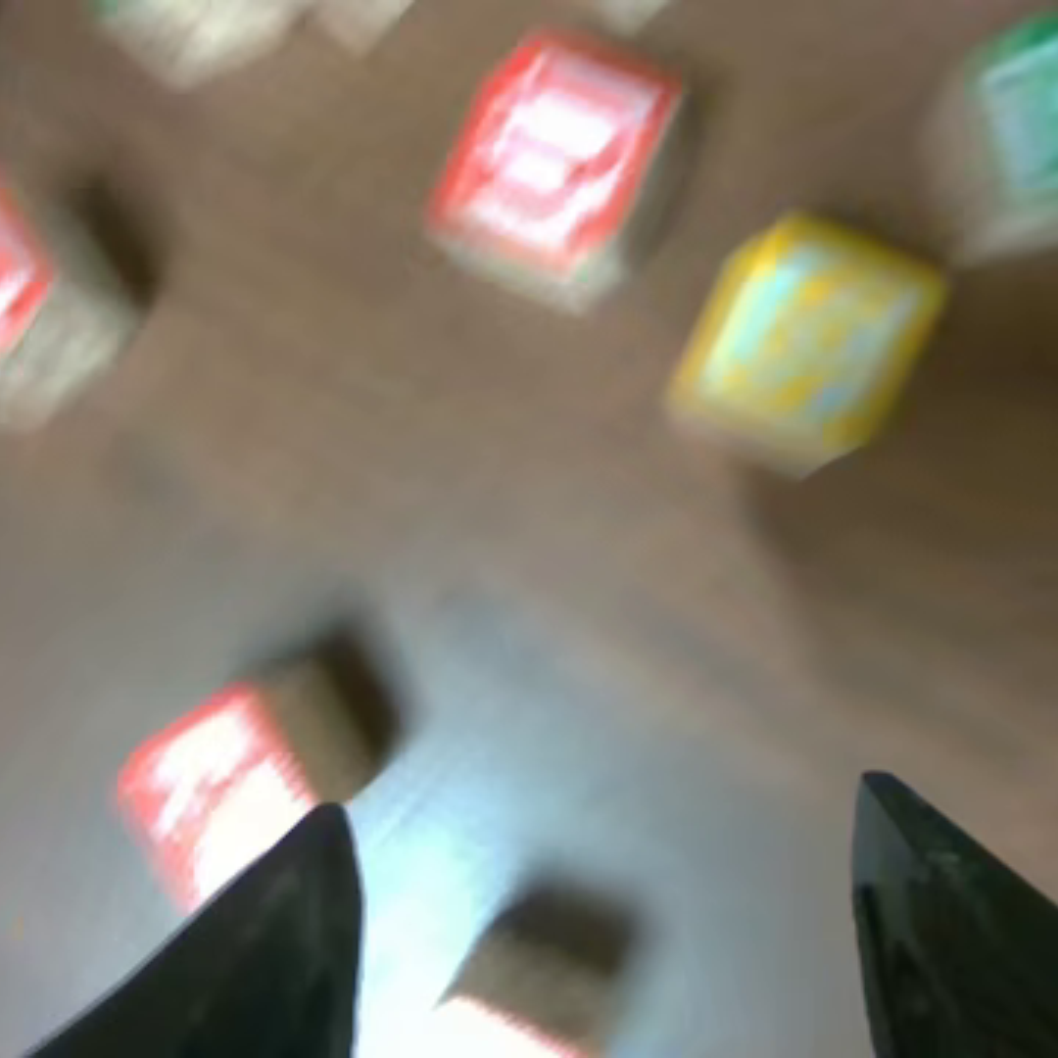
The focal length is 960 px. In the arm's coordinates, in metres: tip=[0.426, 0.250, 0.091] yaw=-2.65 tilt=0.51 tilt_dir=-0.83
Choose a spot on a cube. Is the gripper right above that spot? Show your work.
Cube: pixel (827, 304)
Spot straight below the gripper: (647, 731)
Gap right in the picture ≈ 0.032 m
Gap up in the picture ≈ 0.075 m
Picture right, in the arm's axes = (cos(yaw), sin(yaw)) = (cos(-2.65), sin(-2.65)) = (-0.882, -0.472)
Picture up, in the arm's axes = (-sin(yaw), cos(yaw)) = (0.472, -0.882)
Move = gap right * picture right + gap up * picture up = 0.032 * (-0.882, -0.472) + 0.075 * (0.472, -0.882) = (0.007, -0.081) m
New position = tip + move = (0.426, 0.250) + (0.007, -0.081) = (0.433, 0.169) m
Distance to move = sqrt(0.007^2 + (-0.081)^2) = 0.081 m
Lined up (within 0.02 m)? 0.081 >= 0.02, so no
